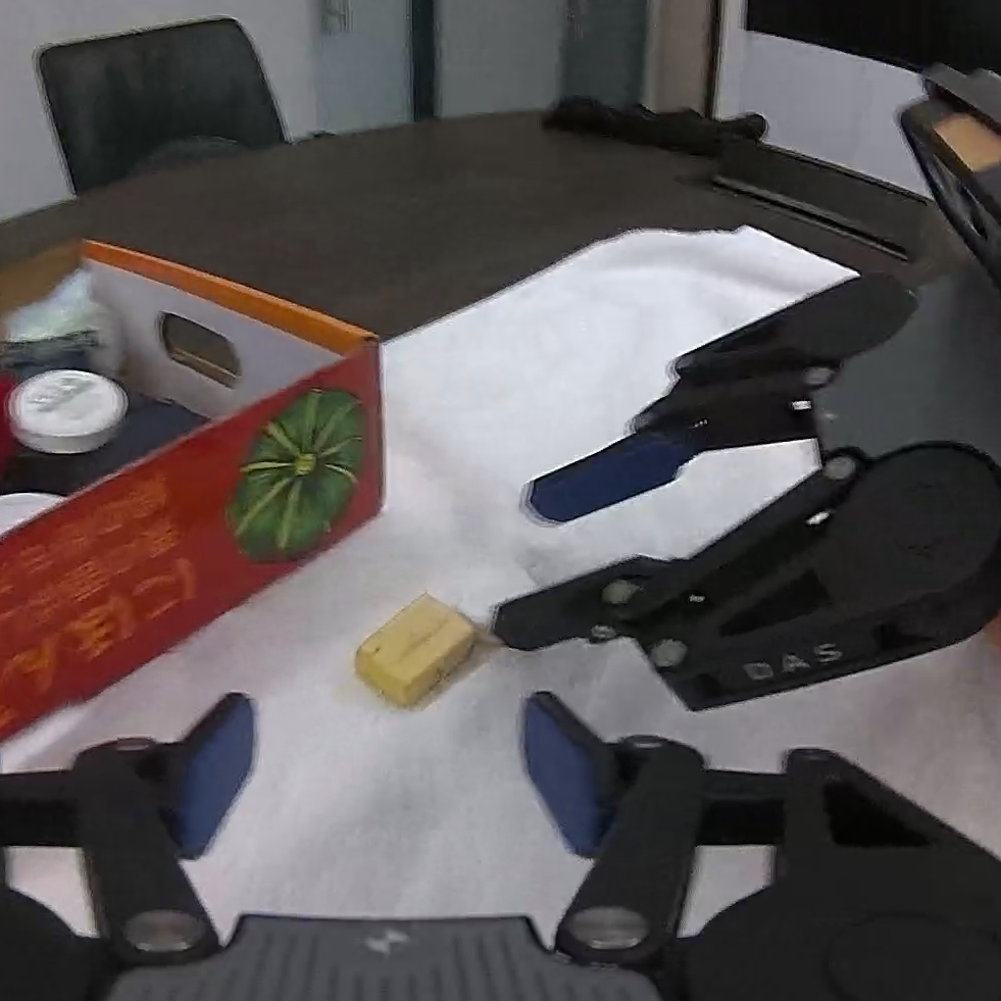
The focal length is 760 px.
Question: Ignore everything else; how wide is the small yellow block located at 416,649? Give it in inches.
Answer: 0.9 inches

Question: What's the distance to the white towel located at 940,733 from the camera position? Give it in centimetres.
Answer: 18.6 centimetres

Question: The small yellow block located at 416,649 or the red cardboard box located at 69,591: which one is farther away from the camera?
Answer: the small yellow block

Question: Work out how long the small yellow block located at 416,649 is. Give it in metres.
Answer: 0.034 metres

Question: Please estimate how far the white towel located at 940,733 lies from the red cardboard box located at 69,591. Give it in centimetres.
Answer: 25.9 centimetres

